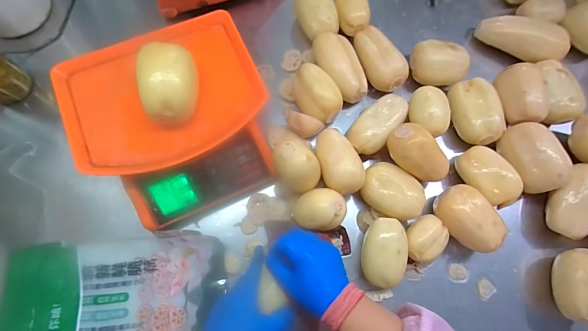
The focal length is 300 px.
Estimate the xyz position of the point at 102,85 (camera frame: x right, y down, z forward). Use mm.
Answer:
(-293, -122, 467)

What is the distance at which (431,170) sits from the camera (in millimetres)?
500

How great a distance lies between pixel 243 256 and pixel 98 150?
272 mm

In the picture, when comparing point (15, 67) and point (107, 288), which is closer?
point (107, 288)

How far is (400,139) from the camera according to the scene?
1.602 feet

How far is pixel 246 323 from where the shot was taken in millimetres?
374

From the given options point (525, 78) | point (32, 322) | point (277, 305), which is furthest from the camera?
point (525, 78)

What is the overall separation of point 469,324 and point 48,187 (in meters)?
0.756

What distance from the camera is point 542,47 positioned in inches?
22.35

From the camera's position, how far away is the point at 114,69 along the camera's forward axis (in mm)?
474

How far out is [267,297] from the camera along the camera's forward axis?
0.395 m

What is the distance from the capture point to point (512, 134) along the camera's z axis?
526 mm

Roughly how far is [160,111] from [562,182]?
627 mm

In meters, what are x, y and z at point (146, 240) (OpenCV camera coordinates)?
(-0.245, 0.125, 0.506)

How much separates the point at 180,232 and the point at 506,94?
615mm

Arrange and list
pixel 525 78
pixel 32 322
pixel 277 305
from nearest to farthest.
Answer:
1. pixel 277 305
2. pixel 32 322
3. pixel 525 78

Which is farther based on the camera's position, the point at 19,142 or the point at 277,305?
the point at 19,142

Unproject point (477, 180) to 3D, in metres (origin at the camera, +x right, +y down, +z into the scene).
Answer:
(0.309, 0.025, 0.511)

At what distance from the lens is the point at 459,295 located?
0.509 meters

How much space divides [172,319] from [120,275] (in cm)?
11.3

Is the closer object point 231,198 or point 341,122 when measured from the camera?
point 231,198

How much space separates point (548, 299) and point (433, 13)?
58.4 cm

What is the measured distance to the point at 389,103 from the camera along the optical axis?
54.2 centimetres
